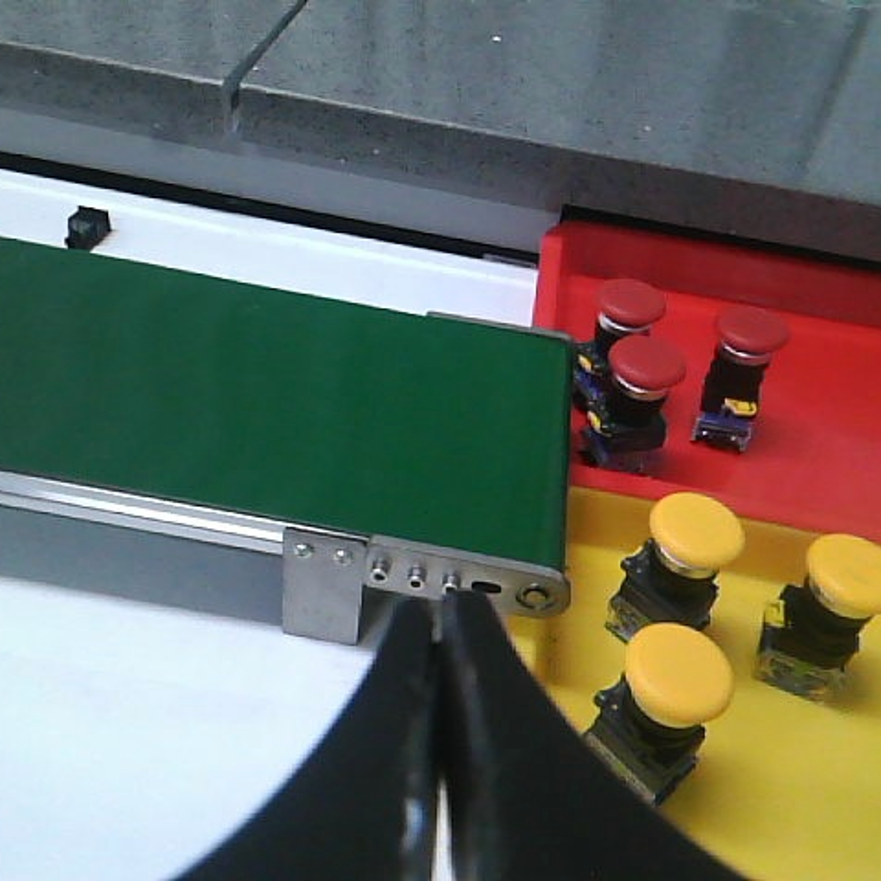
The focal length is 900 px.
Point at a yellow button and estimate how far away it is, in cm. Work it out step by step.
Position in the image: (676, 670)
Endpoints: (656, 625), (700, 722)
Apparent size = √((700 - 656)² + (722 - 625)²) = 107 px
Physical size ≈ 3.5 cm
Depth = focal length · physical size / apparent size = 900 · 3.5 / 107 = 29.4 cm
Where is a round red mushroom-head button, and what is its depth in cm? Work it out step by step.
Position in the image: (758, 331)
Endpoints: (718, 329), (788, 329)
Apparent size = 788 - 718 = 70 px
Physical size ≈ 3.6 cm
Depth = focal length · physical size / apparent size = 900 · 3.6 / 70 = 46.3 cm
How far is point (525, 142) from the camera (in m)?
0.566
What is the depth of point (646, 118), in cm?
60.9
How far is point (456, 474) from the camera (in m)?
0.379
